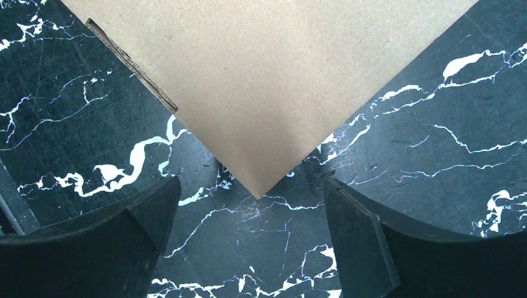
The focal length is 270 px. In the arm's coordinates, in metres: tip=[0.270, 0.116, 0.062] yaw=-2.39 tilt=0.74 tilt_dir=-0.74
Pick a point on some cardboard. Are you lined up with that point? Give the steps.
Cardboard: pixel (268, 67)
Where the gripper would land, going straight down: (256, 166)
Error right in the picture: about 0.011 m
Error up in the picture: about 0.060 m
Picture right, in the arm's axes = (cos(yaw), sin(yaw)) = (cos(-2.39), sin(-2.39)) = (-0.731, -0.683)
Picture up, in the arm's axes = (-sin(yaw), cos(yaw)) = (0.683, -0.731)
Move = error right * picture right + error up * picture up = 0.011 * (-0.731, -0.683) + 0.060 * (0.683, -0.731) = (0.033, -0.051) m
New position = tip + move = (0.270, 0.116) + (0.033, -0.051) = (0.303, 0.065) m
Length of the move = sqrt(0.033^2 + (-0.051)^2) = 0.061 m
Lined up (within 0.02 m)? 0.061 >= 0.02, so no
